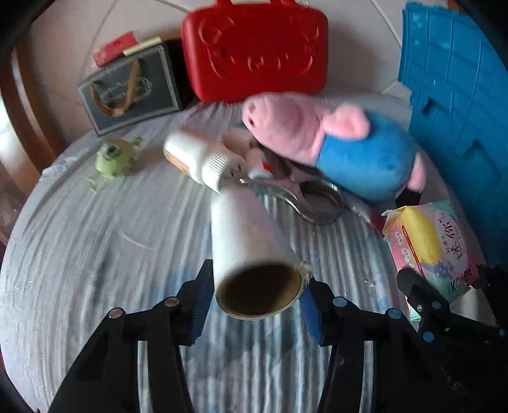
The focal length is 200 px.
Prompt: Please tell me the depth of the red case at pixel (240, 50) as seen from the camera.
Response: 26.6 centimeters

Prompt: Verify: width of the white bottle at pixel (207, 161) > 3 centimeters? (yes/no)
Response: yes

